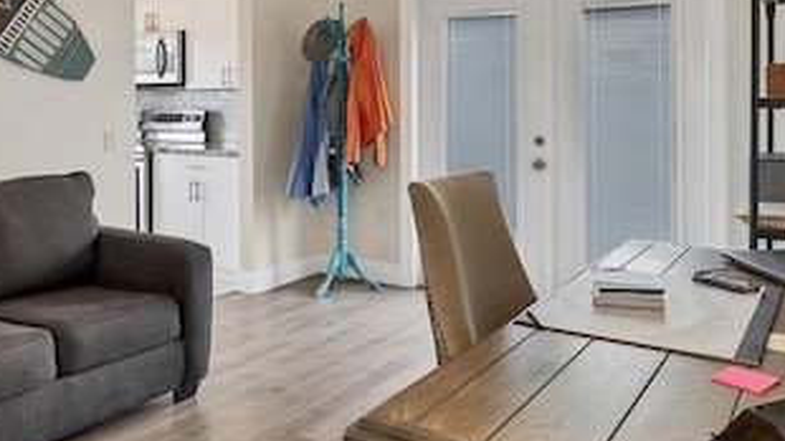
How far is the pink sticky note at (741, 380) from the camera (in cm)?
114.6
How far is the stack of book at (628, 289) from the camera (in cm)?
156.3
